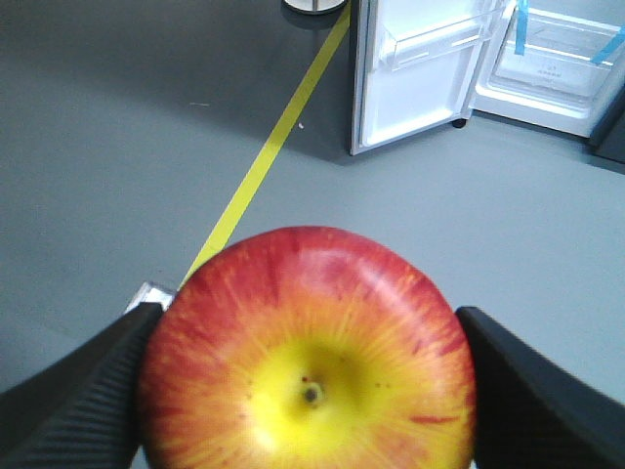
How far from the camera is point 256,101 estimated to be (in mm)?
1609

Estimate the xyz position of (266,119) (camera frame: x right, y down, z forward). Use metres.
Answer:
(-0.144, -0.323, 1.561)

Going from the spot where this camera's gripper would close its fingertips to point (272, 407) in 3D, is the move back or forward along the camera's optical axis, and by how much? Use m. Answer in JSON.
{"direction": "back", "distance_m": 0.023}

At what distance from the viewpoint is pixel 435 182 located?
1.396 metres

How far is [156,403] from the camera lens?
0.118 metres

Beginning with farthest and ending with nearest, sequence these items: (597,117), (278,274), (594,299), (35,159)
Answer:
(35,159)
(597,117)
(594,299)
(278,274)

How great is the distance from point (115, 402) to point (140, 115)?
1642 mm

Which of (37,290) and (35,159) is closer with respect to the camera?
(37,290)

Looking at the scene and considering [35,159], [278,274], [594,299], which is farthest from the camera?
[35,159]

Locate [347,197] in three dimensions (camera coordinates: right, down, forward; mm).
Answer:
(105, -62, 1384)

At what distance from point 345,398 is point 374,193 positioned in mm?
1303

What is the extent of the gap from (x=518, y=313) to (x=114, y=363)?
1236 millimetres

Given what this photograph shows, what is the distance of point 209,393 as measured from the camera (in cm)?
9.5

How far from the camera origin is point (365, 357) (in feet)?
0.334

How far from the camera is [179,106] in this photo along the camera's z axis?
161.6 cm

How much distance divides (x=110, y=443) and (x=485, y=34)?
121.7 cm

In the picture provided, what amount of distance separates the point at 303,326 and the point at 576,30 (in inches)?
55.20

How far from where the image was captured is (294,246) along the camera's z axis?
10.8 centimetres

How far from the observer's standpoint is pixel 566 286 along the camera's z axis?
1.213 metres

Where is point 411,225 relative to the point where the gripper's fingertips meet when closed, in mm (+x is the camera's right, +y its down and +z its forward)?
(277, -14, 1205)

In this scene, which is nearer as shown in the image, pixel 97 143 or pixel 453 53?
pixel 453 53

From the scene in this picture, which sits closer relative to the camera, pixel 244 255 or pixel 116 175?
pixel 244 255

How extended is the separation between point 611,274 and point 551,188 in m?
0.279

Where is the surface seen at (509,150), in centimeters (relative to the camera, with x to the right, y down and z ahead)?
(59.0, -20.4, 144.1)

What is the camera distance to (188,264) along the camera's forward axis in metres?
1.302

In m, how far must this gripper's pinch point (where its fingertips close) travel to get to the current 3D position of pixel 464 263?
1.210

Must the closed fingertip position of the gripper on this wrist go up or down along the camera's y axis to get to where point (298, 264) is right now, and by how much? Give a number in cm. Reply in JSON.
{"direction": "up", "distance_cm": 2.0}
